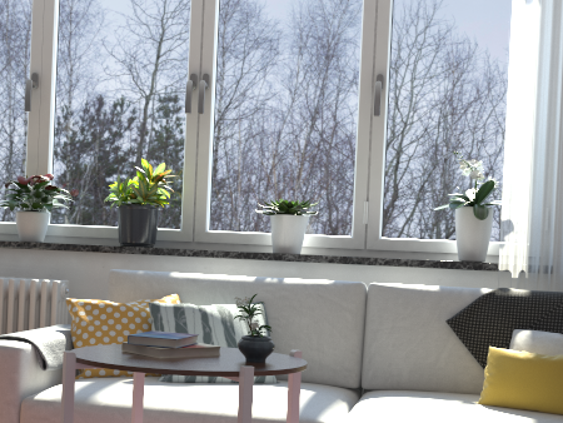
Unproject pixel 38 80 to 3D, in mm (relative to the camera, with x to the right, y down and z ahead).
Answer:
(-1120, -603, 5066)

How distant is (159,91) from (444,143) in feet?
4.21

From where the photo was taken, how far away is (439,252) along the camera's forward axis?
4.74 metres

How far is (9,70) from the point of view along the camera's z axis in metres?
5.14

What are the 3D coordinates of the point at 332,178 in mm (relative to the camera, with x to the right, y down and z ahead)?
(217, -142, 4864)

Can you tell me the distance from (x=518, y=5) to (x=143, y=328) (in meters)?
1.92

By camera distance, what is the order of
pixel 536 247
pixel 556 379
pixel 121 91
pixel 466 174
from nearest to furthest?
pixel 556 379, pixel 536 247, pixel 466 174, pixel 121 91

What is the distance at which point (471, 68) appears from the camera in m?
4.78

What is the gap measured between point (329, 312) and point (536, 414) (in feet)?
3.02

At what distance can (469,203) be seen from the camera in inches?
179

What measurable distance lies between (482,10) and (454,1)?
4.7 inches

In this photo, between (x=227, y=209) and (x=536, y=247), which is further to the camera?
(x=227, y=209)

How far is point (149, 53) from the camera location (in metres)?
5.03

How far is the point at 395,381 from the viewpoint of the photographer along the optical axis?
4120 millimetres

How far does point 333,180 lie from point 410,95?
49 cm

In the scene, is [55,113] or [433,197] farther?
[55,113]

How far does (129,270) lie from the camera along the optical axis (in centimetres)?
443

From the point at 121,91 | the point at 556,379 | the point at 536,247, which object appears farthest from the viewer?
the point at 121,91

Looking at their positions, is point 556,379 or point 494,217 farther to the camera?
point 494,217

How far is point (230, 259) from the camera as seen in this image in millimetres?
4667

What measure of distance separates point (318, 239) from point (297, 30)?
919mm

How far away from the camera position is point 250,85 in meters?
4.94

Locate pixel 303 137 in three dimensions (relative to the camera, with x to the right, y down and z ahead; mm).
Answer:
(93, -324, 4890)
